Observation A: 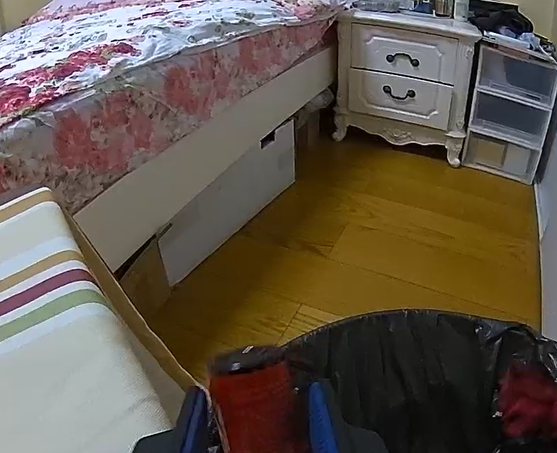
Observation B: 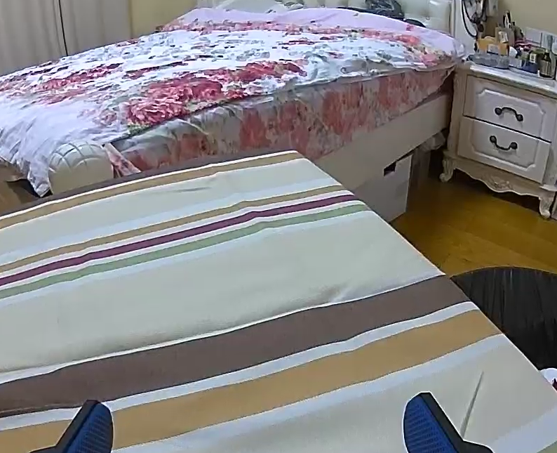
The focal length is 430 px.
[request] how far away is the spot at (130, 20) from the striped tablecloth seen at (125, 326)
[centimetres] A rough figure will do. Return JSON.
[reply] {"result_cm": 335}
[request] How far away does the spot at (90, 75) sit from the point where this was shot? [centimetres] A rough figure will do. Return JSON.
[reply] {"result_cm": 107}
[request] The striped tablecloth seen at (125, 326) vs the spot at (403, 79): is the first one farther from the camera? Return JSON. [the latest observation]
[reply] {"result": false}
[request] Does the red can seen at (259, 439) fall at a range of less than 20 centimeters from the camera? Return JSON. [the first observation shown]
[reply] {"result": true}
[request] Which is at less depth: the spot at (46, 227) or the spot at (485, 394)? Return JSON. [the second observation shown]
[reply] {"result": "spot at (485, 394)"}
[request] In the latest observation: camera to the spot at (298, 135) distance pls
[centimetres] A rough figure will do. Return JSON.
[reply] {"result_cm": 96}
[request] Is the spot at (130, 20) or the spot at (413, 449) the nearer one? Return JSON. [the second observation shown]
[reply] {"result": "spot at (413, 449)"}
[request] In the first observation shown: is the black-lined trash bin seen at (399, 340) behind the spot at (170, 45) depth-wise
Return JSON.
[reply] {"result": false}
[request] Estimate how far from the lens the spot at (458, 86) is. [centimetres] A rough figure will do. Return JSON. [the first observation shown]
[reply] {"result_cm": 145}
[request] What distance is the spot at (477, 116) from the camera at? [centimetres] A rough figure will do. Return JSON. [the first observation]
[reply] {"result_cm": 153}
